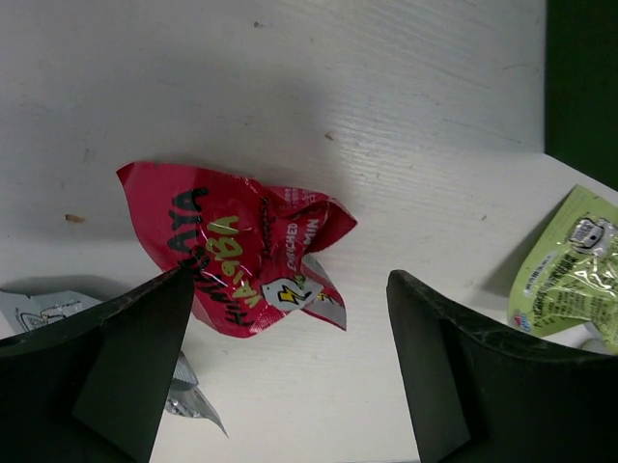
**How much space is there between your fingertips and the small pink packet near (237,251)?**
~2.3 centimetres.

